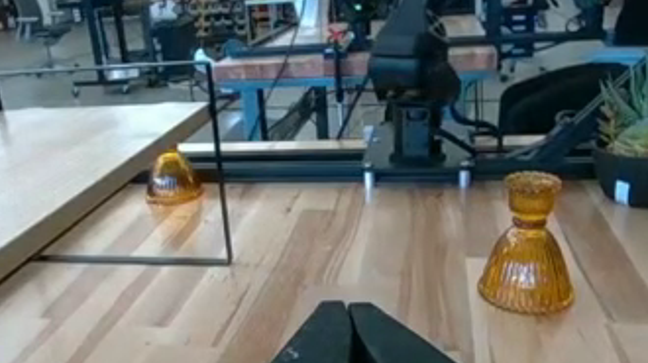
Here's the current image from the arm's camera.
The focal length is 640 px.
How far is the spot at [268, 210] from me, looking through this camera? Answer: Roughly 68.7 centimetres.
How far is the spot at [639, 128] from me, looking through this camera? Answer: Roughly 62.8 centimetres.
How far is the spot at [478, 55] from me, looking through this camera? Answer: Roughly 173.1 centimetres.
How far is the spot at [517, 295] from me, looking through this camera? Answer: Roughly 46.4 centimetres.
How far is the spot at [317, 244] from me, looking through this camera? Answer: Roughly 59.7 centimetres.
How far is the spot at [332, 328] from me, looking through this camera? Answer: Roughly 9.3 centimetres.
